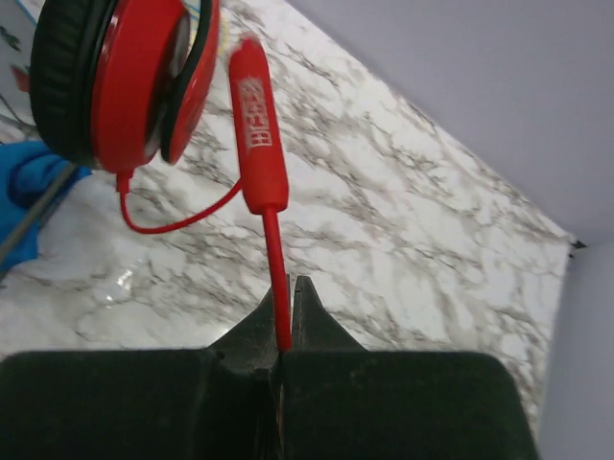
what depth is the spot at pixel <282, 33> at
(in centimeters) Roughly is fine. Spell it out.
fifty-eight centimetres
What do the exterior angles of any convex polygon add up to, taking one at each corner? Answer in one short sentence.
They add up to 360 degrees.
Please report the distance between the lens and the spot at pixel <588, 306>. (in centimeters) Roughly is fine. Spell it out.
sixty-five centimetres
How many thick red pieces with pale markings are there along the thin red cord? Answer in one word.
One
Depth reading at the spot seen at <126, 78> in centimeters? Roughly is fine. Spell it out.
thirteen centimetres
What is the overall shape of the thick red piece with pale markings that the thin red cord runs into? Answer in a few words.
A long, narrow rounded cylinder
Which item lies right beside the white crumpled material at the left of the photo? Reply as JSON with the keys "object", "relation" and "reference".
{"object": "blue crumpled material", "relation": "next to", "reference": "white crumpled material"}
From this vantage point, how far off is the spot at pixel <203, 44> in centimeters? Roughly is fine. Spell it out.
fifteen centimetres
